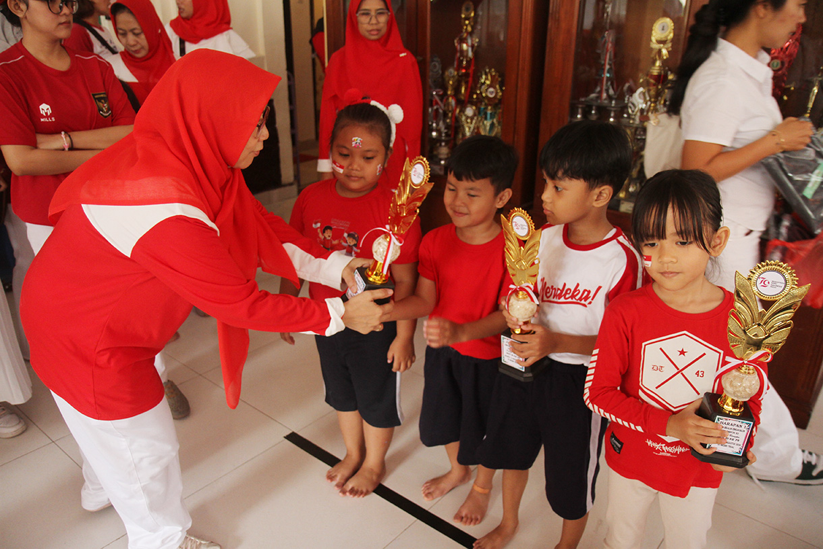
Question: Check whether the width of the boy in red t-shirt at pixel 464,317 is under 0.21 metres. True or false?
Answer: false

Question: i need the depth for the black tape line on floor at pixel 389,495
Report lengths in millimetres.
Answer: 2141 millimetres

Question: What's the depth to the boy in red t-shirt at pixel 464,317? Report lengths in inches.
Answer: 72.9 inches

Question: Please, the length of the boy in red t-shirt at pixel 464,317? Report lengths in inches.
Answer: 38.4 inches

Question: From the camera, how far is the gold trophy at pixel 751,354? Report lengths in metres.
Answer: 1.329 metres

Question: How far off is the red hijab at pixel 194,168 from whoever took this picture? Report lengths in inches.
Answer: 60.5 inches

